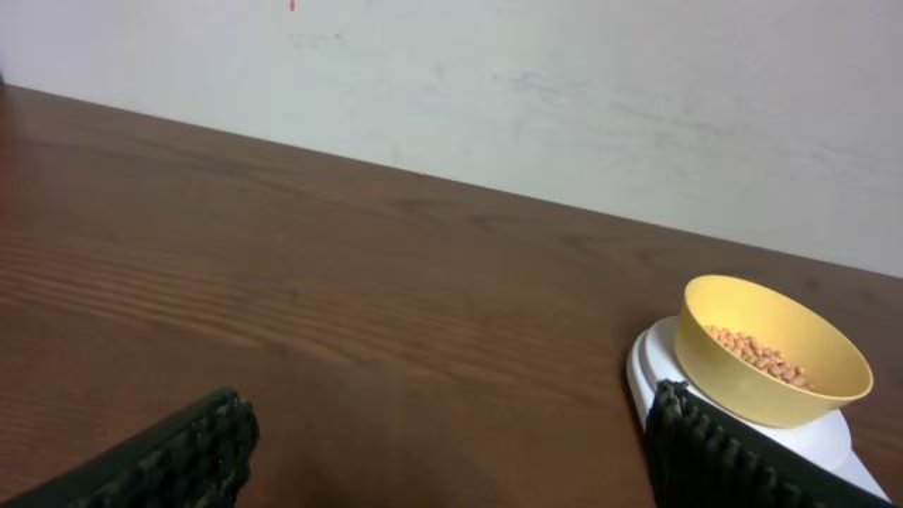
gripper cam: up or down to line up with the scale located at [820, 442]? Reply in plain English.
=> Down in the wrist-cam view.
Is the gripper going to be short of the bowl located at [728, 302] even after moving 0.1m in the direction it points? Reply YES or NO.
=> YES.
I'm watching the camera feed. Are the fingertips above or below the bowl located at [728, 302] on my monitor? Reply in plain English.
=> The fingertips appear below the bowl located at [728, 302] in the picture.
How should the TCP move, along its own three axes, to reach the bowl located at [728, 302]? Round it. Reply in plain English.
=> It's 0.21m right, 0.12m down and 0.23m forward.
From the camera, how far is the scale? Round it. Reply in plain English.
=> Around 0.29m.
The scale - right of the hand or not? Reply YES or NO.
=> YES.
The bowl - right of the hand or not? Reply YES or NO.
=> YES.
